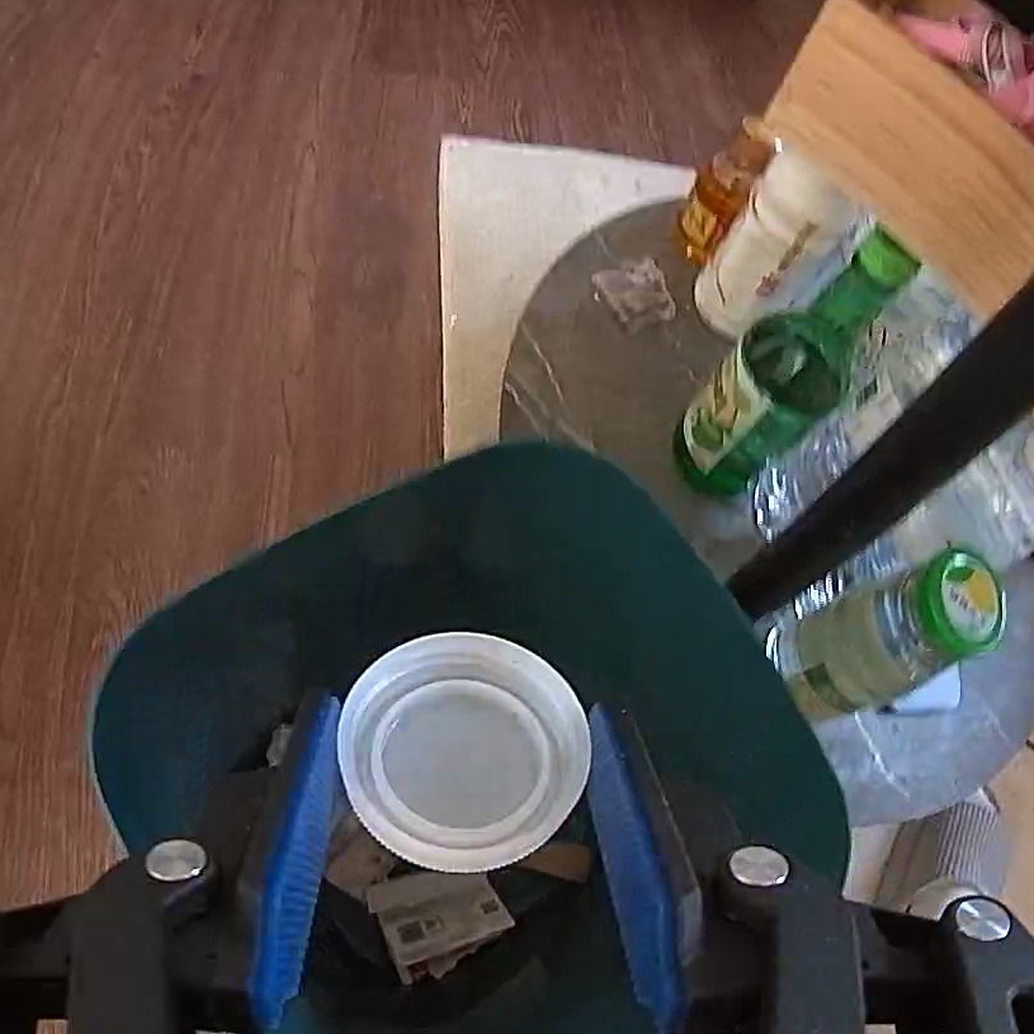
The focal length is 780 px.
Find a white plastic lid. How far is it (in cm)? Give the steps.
Pixel: (464, 752)
Opposite edges: (435, 633), (494, 870)
Span in pixels = √((494 − 435)² + (870 − 633)²) = 244 px
Real span ≈ 4.0 cm
Distance = focal length × real span ÷ span in pixels = 780 × 4.0 ÷ 244 = 12.8 cm
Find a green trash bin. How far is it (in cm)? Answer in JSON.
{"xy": [471, 553], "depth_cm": 36.3}
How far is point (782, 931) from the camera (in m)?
0.066
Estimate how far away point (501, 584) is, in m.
0.400
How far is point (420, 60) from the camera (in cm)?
79.8
